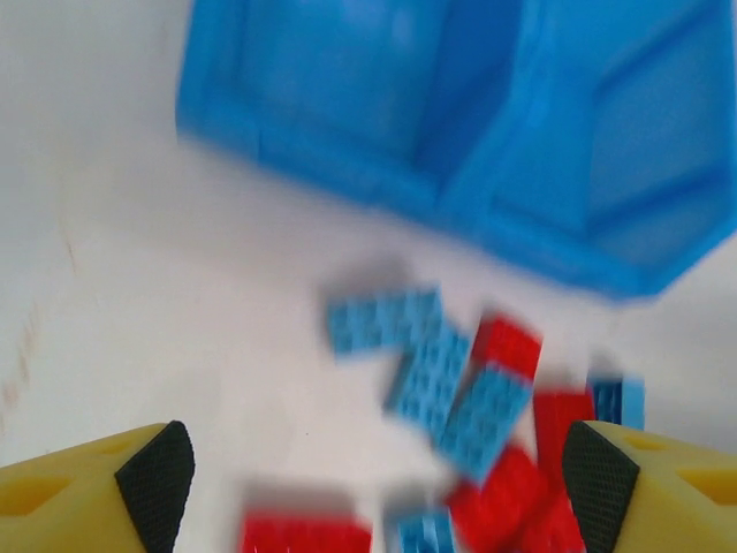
Find the distance between pixel (347, 169) and the camera. Tell me briefly.
About 23.6 cm.
Tell me: pixel (394, 445) or pixel (654, 361), which is nearer the camera? Tell me briefly.
It's pixel (394, 445).
Of pixel (632, 196) and pixel (45, 297), which is a longer way from the camera? Tell me briefly.
Pixel (632, 196) is further away.
